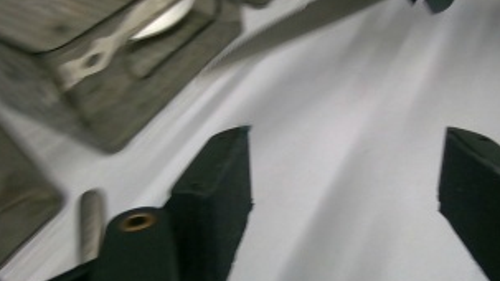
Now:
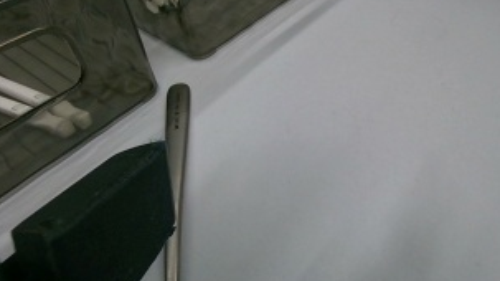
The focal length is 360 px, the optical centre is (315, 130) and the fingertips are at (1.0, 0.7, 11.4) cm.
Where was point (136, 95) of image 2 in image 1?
[39, 214]
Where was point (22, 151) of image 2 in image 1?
out of view
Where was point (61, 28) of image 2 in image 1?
out of view
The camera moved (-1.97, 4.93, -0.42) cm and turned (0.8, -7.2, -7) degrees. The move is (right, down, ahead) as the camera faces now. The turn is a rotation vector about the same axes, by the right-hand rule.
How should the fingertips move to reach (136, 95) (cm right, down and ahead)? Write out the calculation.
In image 1: (39, 214)
Lens distortion: small
With the camera's turn undone = (39, 214) rotated by (-0.8, 7.2, 7) degrees = (97, 183)
Parallax in y = 183 - 95 = 88 px
Pixels from centre = 183 - 130 = 53 px
Depth = (focal length * move down - pixels from centre * move ahead) / parallax = (360 * 4.93 - 53 * (-0.42)) / 88 = (1774.8 - (-22.26)) / 88 = 1797.06 / 88 = 20.4 cm
Right of the camera = (x - centre x) * depth / focal length = (136 - 315) * 20.4 / 360 = -10.1 cm
Down from the camera = (y - centre y) * depth / focal length = (95 - 130) * 20.4 / 360 = -2.0 cm
From the fingertips = (right, down, depth) - fingertips = (-10.1, -2.0, 20.4) - (1.0, 0.7, 11.4) = (-11.1, -2.7, 9.0) cm
Between the fingers? no
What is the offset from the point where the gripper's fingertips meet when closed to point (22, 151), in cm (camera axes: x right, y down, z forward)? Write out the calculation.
In image 1: out of view, so can't triangulate
Depth by eye: about 16.0 cm
Right of the camera: about -13.2 cm
Down from the camera: about 0.9 cm
From the fingertips = (right, down, depth) - fingertips = (-13.2, 0.9, 16.0) - (1.0, 0.7, 11.4) = (-14.2, 0.2, 4.6) cm
Between the fingers? no
